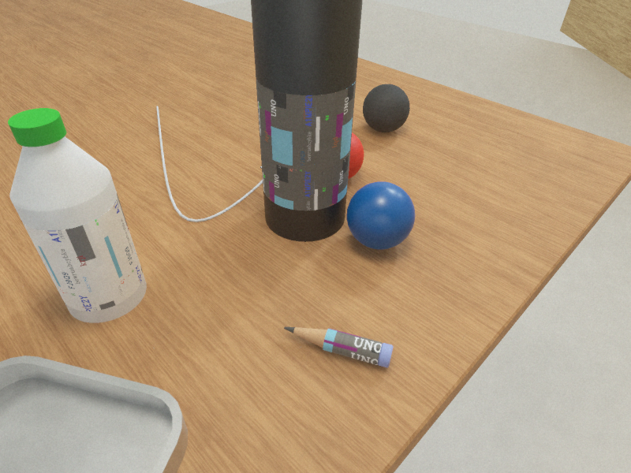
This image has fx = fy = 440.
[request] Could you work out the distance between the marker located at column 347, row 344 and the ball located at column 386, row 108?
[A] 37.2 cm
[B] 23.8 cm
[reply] A
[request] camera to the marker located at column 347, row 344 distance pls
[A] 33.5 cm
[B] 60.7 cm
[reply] A
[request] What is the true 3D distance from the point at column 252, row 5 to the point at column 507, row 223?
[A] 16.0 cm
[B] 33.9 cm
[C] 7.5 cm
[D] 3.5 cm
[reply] B
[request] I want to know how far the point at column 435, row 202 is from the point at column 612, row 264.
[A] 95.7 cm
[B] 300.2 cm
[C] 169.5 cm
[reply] C
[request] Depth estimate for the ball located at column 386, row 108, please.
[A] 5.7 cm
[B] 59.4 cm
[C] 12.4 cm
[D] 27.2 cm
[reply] B
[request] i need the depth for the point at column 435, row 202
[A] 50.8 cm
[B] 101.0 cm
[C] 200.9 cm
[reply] A
